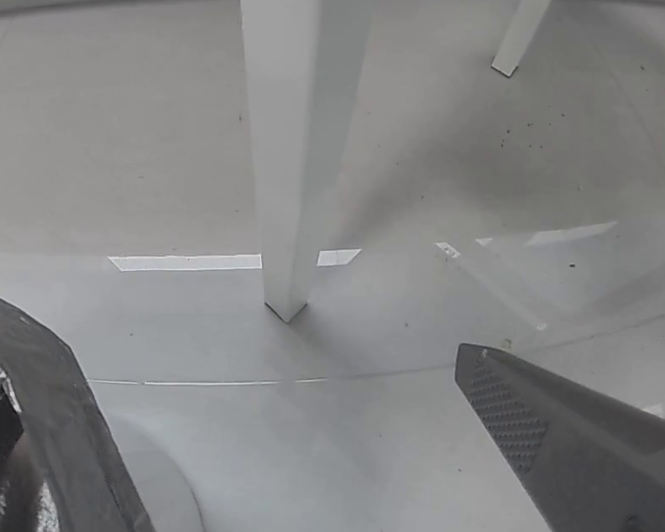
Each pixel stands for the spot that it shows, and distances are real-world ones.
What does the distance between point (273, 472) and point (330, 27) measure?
1.033 feet

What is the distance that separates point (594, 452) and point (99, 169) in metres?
0.42

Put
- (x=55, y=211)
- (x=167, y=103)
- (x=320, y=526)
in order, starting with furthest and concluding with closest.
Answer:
1. (x=167, y=103)
2. (x=55, y=211)
3. (x=320, y=526)

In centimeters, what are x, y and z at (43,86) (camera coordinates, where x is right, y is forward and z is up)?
(-32.9, 39.3, 19.2)

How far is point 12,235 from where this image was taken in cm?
34.0

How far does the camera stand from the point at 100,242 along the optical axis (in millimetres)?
352

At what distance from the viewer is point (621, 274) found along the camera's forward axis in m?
0.40

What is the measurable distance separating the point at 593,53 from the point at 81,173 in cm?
64.4

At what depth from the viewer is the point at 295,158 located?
0.13 metres

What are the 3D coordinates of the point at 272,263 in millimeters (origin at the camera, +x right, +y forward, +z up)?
(-33, 245, 1)

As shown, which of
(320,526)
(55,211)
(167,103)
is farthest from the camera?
(167,103)

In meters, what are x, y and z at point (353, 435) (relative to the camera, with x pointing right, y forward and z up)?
(0.018, 0.335, -0.128)

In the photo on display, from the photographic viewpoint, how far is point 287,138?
0.12 meters

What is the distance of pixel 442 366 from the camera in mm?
359

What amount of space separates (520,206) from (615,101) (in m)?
0.23

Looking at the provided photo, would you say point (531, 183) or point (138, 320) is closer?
point (138, 320)

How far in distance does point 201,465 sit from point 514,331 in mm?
268

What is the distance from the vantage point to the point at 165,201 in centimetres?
37.2

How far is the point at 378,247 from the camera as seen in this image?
38.4 centimetres

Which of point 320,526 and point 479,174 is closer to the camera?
point 320,526

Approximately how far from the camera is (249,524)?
1.002ft

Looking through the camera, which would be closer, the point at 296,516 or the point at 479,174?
the point at 296,516
